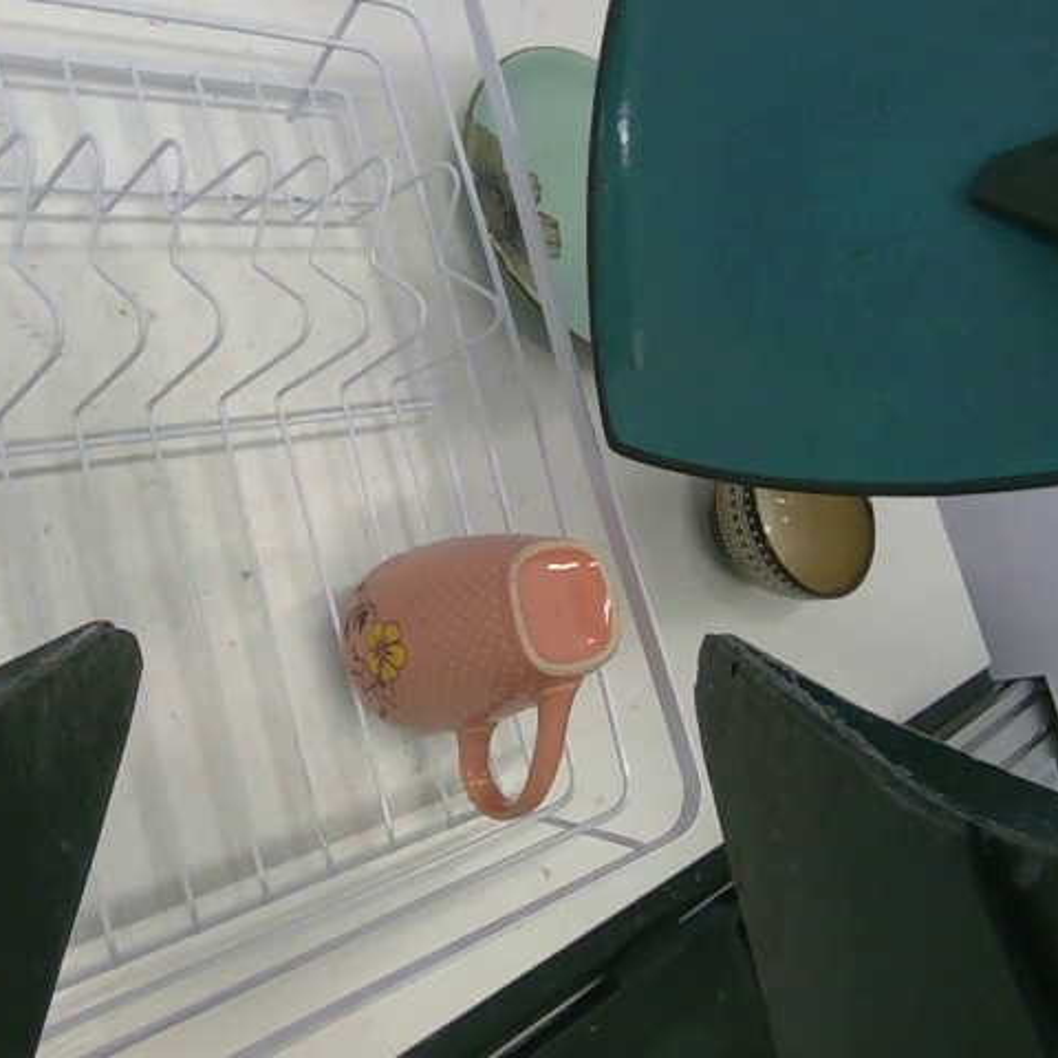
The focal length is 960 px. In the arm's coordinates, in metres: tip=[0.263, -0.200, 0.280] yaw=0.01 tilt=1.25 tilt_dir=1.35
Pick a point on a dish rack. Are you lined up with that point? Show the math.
Dish rack: at (109, 364)
Going straight down, the gripper lands at: (47, 750)
Offset right in the image ≈ 0.005 m
Offset up in the image ≈ 0.163 m
Image right, in the arm's axes = (cos(yaw), sin(yaw)) = (cos(0.01), sin(0.01)) = (1.000, 0.010)
Image up, in the arm's axes = (-sin(yaw), cos(yaw)) = (-0.010, 1.000)
Move = offset right · image right + offset up · image up = 0.005 · (1.000, 0.010) + 0.163 · (-0.010, 1.000) = (0.003, 0.163) m
Goal = tip + move = (0.263, -0.200) + (0.003, 0.163) = (0.266, -0.037) m
Distance to move = √(0.003² + 0.163²) = 0.163 m
Lined up (within 0.02 m)? 0.163 ≥ 0.02, so no
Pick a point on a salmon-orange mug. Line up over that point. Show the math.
Salmon-orange mug: at (479, 629)
Going straight down, the gripper lands at: (47, 750)
Offset right in the image ≈ 0.119 m
Offset up in the image ≈ 0.041 m
Image right, in the arm's axes = (cos(yaw), sin(yaw)) = (cos(0.01), sin(0.01)) = (1.000, 0.010)
Image up, in the arm's axes = (-sin(yaw), cos(yaw)) = (-0.010, 1.000)
Move = offset right · image right + offset up · image up = 0.119 · (1.000, 0.010) + 0.041 · (-0.010, 1.000) = (0.119, 0.042) m
Goal = tip + move = (0.263, -0.200) + (0.119, 0.042) = (0.382, -0.158) m
Distance to move = √(0.119² + 0.042²) = 0.126 m
Lined up before moving (within 0.02 m)? 0.126 ≥ 0.02, so no
